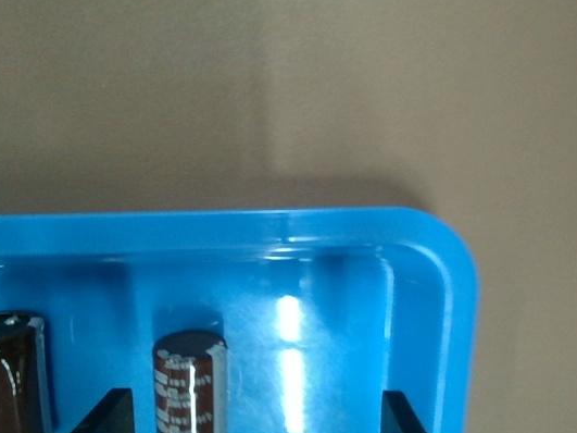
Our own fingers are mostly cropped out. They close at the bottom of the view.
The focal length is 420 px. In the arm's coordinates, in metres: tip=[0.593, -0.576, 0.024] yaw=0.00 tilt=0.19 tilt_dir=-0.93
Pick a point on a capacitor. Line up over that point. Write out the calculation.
Capacitor: at (191, 396)
Spot straight below the gripper: (254, 374)
Error right in the picture: about -0.025 m
Error up in the picture: about 0.009 m (measured parallel to the ground, though from here the point appears below the landing spot)
Picture right, in the arm's axes = (cos(yaw), sin(yaw)) = (cos(0.00), sin(0.00)) = (1.000, 0.000)
Picture up, in the arm's axes = (-sin(yaw), cos(yaw)) = (0.000, 1.000)
Move = error right * picture right + error up * picture up = -0.025 * (1.000, 0.000) + 0.009 * (0.000, 1.000) = (-0.025, 0.009) m
Target = tip + move = (0.593, -0.576) + (-0.025, 0.009) = (0.568, -0.567) m
Distance to move = sqrt((-0.025)^2 + 0.009^2) = 0.027 m
Lined up already (within 0.02 m)? 0.027 >= 0.02, so no
